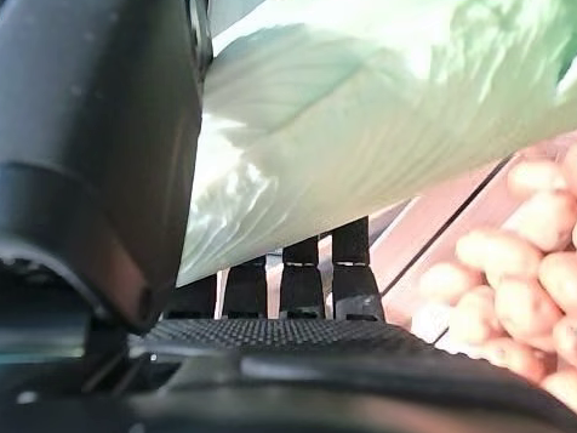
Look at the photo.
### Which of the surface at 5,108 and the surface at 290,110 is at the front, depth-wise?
the surface at 5,108

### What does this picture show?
It shows a close view of a black robotic hand at a pale green, cabbage-like object, with a heap of potato-like items off to the right.

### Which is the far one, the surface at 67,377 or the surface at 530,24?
the surface at 530,24

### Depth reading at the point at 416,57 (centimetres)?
11 cm

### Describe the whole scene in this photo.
A black robotic hand fills the left and bottom of the view, with its fingers beneath a large pale green, leafy object that looks like a cabbage. To the right, a pile of light brown, rounded items that look like potatoes sits on a reddish-brown surface with dark gaps. The lighting is bright, and parts of the picture are washed out.

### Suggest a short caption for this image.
Robotic hand with pale green leafy produce

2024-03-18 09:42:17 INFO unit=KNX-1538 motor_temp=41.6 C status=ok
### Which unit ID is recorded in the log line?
The unit ID in the log line is KNX-1538.

